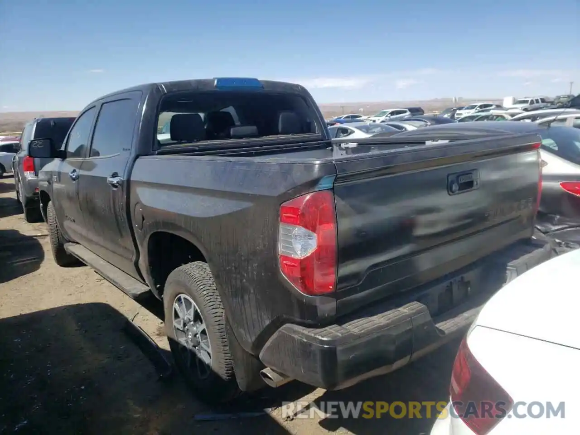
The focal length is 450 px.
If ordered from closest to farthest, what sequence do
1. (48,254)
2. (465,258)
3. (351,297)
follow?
(351,297)
(465,258)
(48,254)

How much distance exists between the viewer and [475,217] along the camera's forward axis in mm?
2730

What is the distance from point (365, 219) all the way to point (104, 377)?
2.49 m

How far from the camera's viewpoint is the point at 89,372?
3502 millimetres

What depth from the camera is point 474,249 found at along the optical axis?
2803 mm

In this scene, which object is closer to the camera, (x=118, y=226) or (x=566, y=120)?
(x=118, y=226)

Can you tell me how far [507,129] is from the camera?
5281mm

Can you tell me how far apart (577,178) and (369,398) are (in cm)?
303

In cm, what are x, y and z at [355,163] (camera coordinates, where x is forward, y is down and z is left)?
(208, -25, -30)

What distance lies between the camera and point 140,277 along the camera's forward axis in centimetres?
363

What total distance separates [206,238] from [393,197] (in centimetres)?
105

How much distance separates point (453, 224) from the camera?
2.59m

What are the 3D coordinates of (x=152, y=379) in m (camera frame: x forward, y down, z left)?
(3.38, 1.21, 1.03)

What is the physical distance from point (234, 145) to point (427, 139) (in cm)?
164

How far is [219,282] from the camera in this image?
2.50 meters

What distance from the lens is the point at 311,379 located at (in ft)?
6.74

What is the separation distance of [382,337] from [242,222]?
87 cm

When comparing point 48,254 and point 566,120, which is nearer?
point 48,254

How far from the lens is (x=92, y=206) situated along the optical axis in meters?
4.08

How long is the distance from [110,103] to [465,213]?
324 centimetres

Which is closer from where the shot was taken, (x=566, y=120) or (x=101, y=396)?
(x=101, y=396)

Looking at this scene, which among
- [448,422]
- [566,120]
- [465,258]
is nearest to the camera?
[448,422]

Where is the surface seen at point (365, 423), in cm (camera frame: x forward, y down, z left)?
(280, 127, -47)
